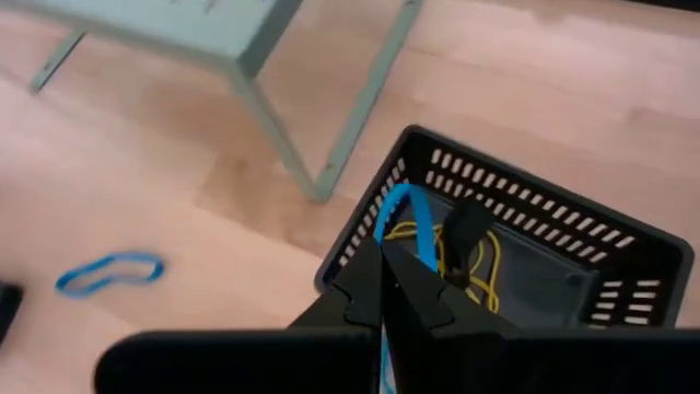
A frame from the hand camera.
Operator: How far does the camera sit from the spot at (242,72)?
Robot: roughly 4.9in
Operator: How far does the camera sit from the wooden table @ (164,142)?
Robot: roughly 11.7in
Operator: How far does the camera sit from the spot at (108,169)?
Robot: roughly 11.6in
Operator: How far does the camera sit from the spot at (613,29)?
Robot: roughly 11.2in
